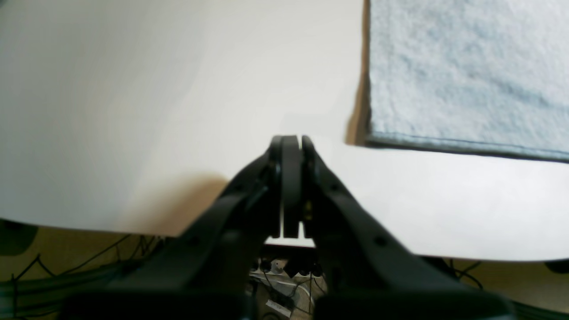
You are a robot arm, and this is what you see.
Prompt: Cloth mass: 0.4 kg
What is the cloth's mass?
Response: 0.4 kg

Prompt: Depth estimate for the point @ <466, 75>, please. Give it in inches.
Response: Around 6.7 inches

Prompt: depth of the surface at <437, 150>
Give it in inches.
Response: Around 6.5 inches

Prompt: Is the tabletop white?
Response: Yes, it's white.

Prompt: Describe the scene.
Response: A black gripper points over a plain white tabletop, with a light blue-grey cloth lying flat at the upper right. Below the near edge of the table, dark cables and other items can be seen.

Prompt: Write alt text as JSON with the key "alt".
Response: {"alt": "A black gripper above a white table with a light blue-grey cloth at the upper right"}

Prompt: The surface at <279, 76> — depth? Give it in inches.
Response: Around 7.5 inches

